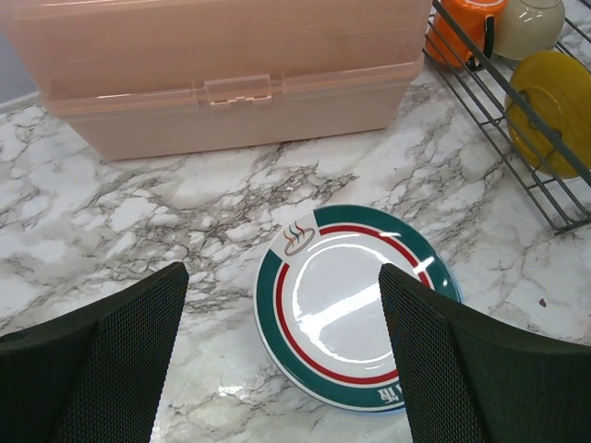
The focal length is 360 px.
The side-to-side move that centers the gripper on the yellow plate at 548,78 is 27.5 cm right.
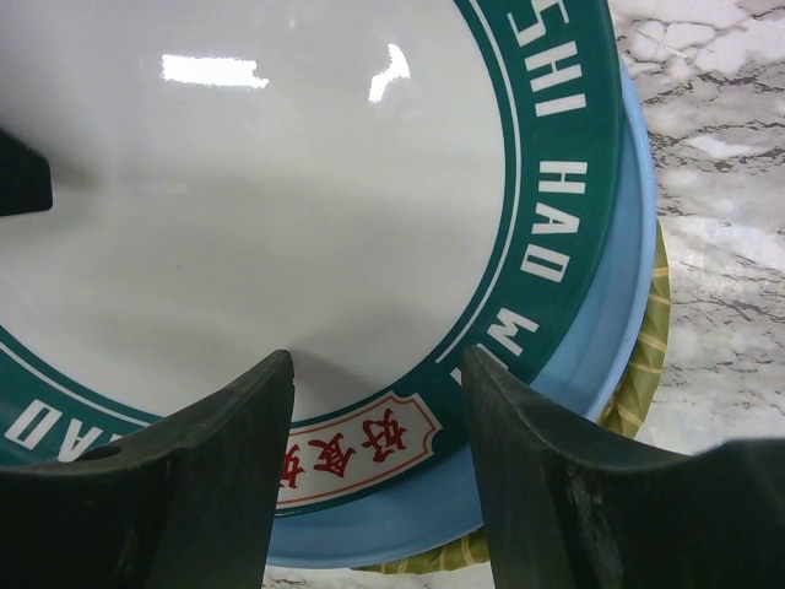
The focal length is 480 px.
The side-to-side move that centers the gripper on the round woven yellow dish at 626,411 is 7.4 cm right.
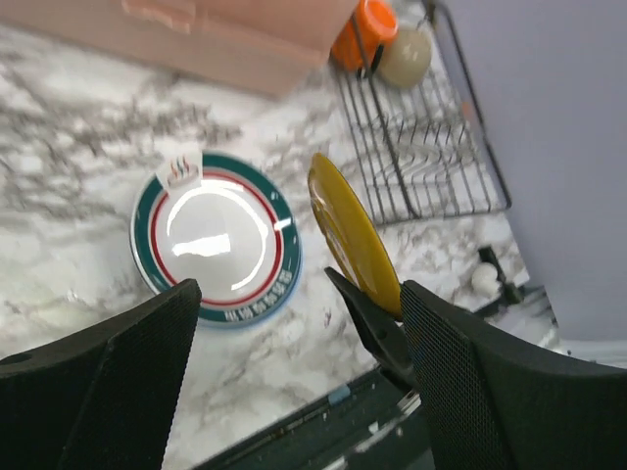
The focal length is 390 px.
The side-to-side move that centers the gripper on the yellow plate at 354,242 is 3.2 cm right.
